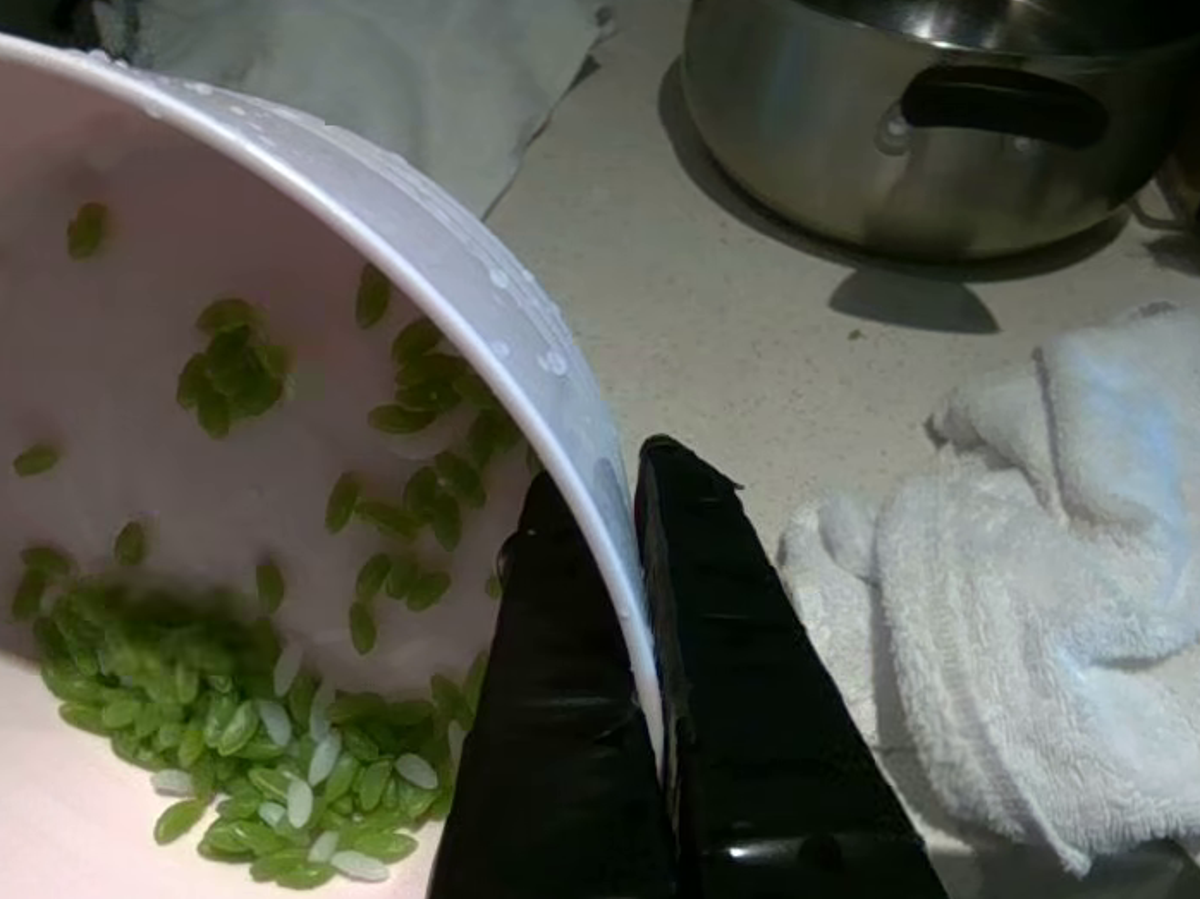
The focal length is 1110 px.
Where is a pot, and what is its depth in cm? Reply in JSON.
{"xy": [946, 57], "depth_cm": 39.4}
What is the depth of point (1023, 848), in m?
0.323
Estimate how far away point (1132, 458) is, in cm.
34.9
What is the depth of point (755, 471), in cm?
42.1
